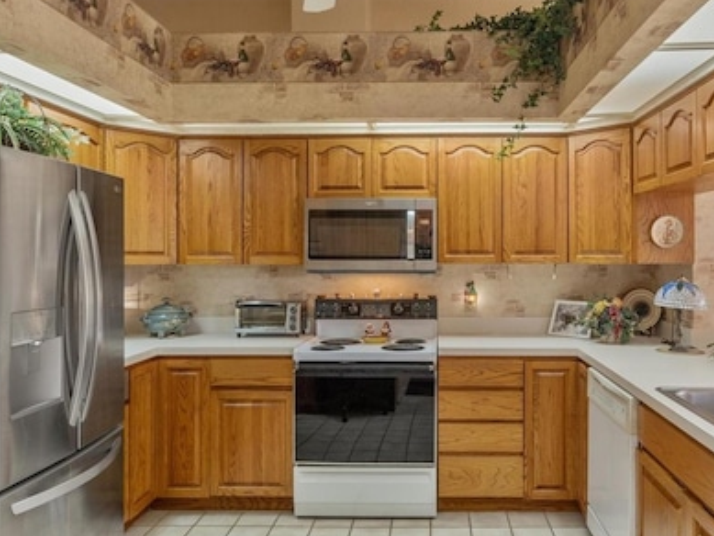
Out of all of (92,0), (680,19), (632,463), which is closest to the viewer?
(680,19)

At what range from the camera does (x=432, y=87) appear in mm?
3187

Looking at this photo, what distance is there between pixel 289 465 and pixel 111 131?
2096 millimetres

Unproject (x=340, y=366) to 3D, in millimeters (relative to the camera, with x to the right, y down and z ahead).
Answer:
(-74, 518, 3158)

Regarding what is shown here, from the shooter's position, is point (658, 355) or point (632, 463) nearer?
point (632, 463)

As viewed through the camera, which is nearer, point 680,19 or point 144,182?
point 680,19

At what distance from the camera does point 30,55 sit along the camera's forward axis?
2.36 meters

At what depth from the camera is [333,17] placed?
337 centimetres

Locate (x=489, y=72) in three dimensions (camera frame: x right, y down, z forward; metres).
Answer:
(0.72, -1.05, 3.13)

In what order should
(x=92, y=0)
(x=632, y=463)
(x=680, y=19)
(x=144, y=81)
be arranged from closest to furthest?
(x=680, y=19) < (x=632, y=463) < (x=92, y=0) < (x=144, y=81)

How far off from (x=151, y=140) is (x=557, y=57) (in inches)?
91.1

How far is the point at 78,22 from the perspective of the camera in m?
2.55

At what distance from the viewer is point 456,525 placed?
2995 mm

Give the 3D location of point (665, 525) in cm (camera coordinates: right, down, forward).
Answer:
(100, 84, 182)

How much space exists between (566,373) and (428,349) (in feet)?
2.45

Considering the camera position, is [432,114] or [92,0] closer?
[92,0]

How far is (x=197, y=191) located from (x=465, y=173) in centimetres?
159

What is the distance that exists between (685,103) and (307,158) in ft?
6.71

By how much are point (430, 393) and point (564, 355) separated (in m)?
0.74

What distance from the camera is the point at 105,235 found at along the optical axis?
7.72ft

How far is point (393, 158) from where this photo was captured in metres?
3.51

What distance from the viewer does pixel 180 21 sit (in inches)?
149

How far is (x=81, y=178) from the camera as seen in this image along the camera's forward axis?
2191mm
